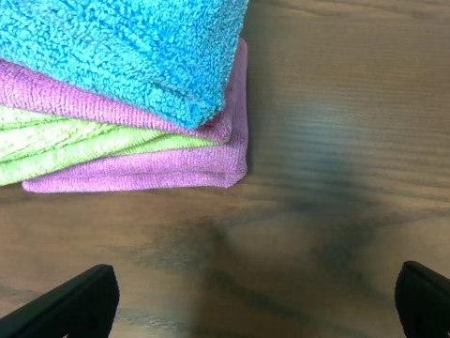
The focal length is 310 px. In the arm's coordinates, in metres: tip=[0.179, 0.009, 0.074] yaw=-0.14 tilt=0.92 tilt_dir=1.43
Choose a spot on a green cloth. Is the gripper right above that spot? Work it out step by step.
Green cloth: pixel (14, 145)
Spot straight below the gripper: (248, 297)
Offset right in the image ≈ -0.127 m
Offset up in the image ≈ 0.070 m
Image right, in the arm's axes = (cos(yaw), sin(yaw)) = (cos(-0.14), sin(-0.14)) = (0.990, -0.140)
Image up, in the arm's axes = (-sin(yaw), cos(yaw)) = (0.140, 0.990)
Move = offset right · image right + offset up · image up = -0.127 · (0.990, -0.140) + 0.070 · (0.140, 0.990) = (-0.116, 0.087) m
New position = tip + move = (0.179, 0.009) + (-0.116, 0.087) = (0.063, 0.096) m
Distance to move = √((-0.116)² + 0.087²) = 0.145 m
Lined up (within 0.02 m)? 0.145 ≥ 0.02, so no
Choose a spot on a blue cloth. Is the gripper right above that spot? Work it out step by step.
Blue cloth: pixel (142, 51)
Spot straight below the gripper: (248, 297)
Offset right in the image ≈ -0.037 m
Offset up in the image ≈ 0.070 m
Image right, in the arm's axes = (cos(yaw), sin(yaw)) = (cos(-0.14), sin(-0.14)) = (0.990, -0.140)
Image up, in the arm's axes = (-sin(yaw), cos(yaw)) = (0.140, 0.990)
Move = offset right · image right + offset up · image up = -0.037 · (0.990, -0.140) + 0.070 · (0.140, 0.990) = (-0.027, 0.074) m
New position = tip + move = (0.179, 0.009) + (-0.027, 0.074) = (0.152, 0.083) m
Distance to move = √((-0.027)² + 0.074²) = 0.079 m
Lined up (within 0.02 m)? 0.079 ≥ 0.02, so no
